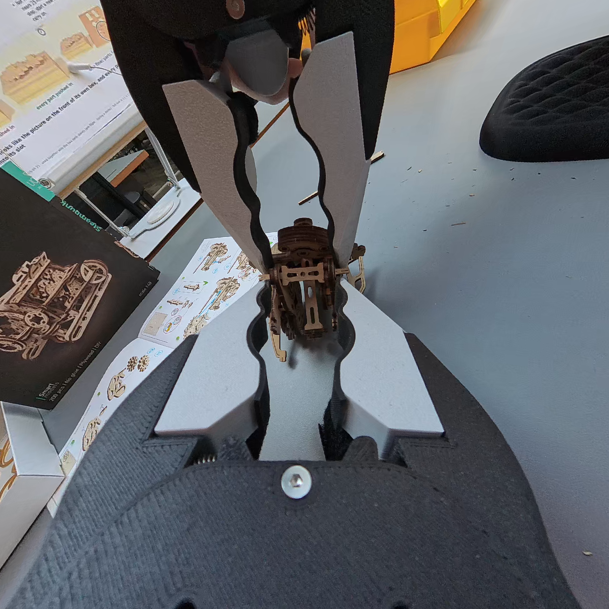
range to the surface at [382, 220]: 8.8in
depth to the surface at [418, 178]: 9.1in
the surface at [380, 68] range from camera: 3.6in
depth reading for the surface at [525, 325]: 5.3in
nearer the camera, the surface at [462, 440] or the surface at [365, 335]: The surface at [462, 440]
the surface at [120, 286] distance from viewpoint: 12.4in
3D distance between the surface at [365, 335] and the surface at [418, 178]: 8.1in
